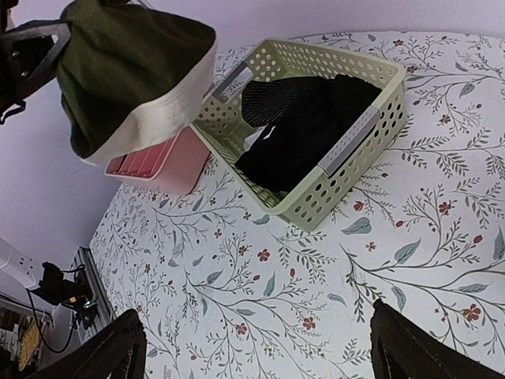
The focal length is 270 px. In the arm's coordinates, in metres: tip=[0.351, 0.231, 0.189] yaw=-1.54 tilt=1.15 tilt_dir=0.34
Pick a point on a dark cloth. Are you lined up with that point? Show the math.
Dark cloth: at (311, 110)
Going straight down, the gripper lands at: (364, 332)
Gap right in the picture ≈ 0.002 m
Gap up in the picture ≈ 0.255 m
Picture right, in the arm's axes = (cos(yaw), sin(yaw)) = (cos(-1.54), sin(-1.54)) = (0.031, -1.000)
Picture up, in the arm's axes = (-sin(yaw), cos(yaw)) = (1.000, 0.031)
Move = gap right × picture right + gap up × picture up = 0.002 × (0.031, -1.000) + 0.255 × (1.000, 0.031) = (0.255, 0.006) m
Goal = tip + move = (0.351, 0.231) + (0.255, 0.006) = (0.606, 0.237) m
Length of the move = √(0.255² + 0.006²) = 0.255 m
Lined up (within 0.02 m)? 0.255 ≥ 0.02, so no
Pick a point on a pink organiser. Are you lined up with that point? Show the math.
Pink organiser: at (169, 167)
Going straight down, the gripper lands at: (364, 332)
Gap right in the picture ≈ -0.242 m
Gap up in the picture ≈ 0.266 m
Picture right, in the arm's axes = (cos(yaw), sin(yaw)) = (cos(-1.54), sin(-1.54)) = (0.031, -1.000)
Picture up, in the arm's axes = (-sin(yaw), cos(yaw)) = (1.000, 0.031)
Move = gap right × picture right + gap up × picture up = -0.242 × (0.031, -1.000) + 0.266 × (1.000, 0.031) = (0.258, 0.250) m
Goal = tip + move = (0.351, 0.231) + (0.258, 0.250) = (0.609, 0.481) m
Length of the move = √(0.258² + 0.250²) = 0.359 m
Lined up (within 0.02 m)? 0.359 ≥ 0.02, so no
